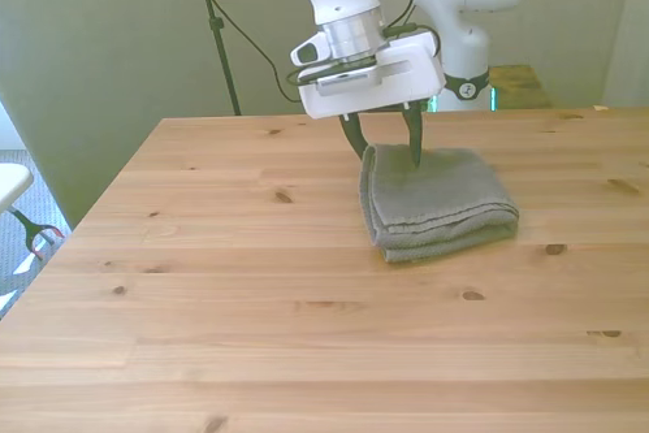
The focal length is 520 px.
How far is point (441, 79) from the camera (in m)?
0.66
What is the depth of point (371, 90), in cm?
68.1
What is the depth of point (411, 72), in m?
0.65
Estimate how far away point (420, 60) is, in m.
0.64
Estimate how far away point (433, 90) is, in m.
0.66
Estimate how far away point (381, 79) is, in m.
0.67
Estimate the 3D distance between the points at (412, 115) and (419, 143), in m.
0.05
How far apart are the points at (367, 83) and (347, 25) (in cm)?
8.5
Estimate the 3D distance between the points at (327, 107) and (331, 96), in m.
0.02
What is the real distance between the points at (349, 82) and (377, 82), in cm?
4.1
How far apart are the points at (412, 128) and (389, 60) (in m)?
0.10
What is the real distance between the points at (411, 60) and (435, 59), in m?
0.03
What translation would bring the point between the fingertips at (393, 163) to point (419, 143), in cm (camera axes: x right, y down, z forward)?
3.6, -2.8, -2.9
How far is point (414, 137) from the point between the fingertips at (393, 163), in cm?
6.1
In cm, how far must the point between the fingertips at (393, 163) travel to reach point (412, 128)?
7.1
